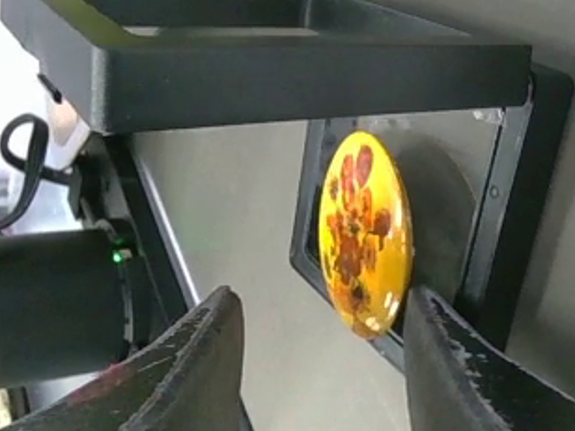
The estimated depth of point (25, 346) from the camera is 11.3 inches.
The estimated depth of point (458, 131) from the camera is 5.6 inches.
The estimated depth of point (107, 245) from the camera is 12.2 inches.
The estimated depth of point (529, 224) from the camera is 5.1 inches.
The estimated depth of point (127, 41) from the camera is 3.5 inches.
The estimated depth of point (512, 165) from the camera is 4.8 inches.
